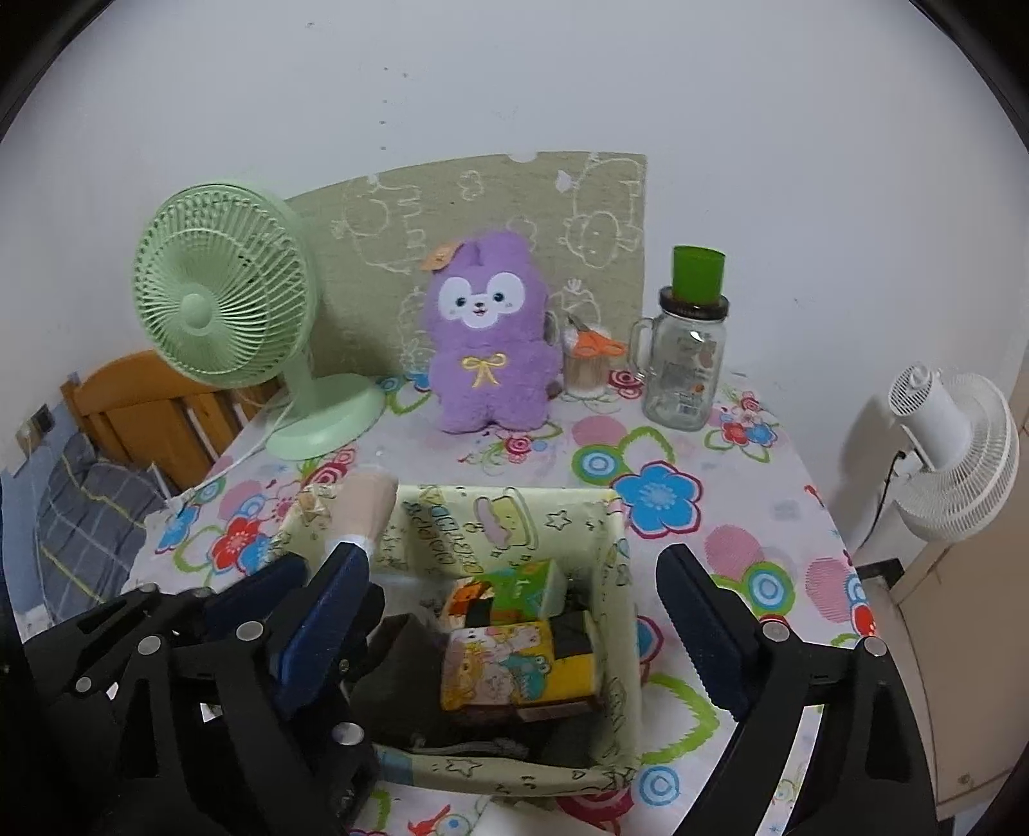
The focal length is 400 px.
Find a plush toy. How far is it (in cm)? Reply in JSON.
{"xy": [491, 370], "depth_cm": 39.1}
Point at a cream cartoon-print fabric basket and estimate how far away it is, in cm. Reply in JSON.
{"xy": [444, 532], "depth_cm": 23.8}
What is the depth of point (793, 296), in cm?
41.7
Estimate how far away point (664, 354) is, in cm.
36.5
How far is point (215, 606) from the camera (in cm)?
9.8
